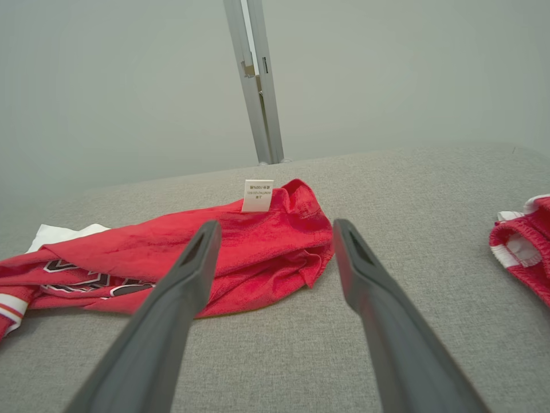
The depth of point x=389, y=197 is 0.351 m.
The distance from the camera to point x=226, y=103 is 0.716 m.
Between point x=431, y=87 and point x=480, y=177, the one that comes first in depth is point x=480, y=177.
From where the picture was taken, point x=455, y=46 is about 0.620 m away.
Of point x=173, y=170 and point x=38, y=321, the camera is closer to point x=38, y=321.
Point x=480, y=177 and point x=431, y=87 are 0.408 m apart.
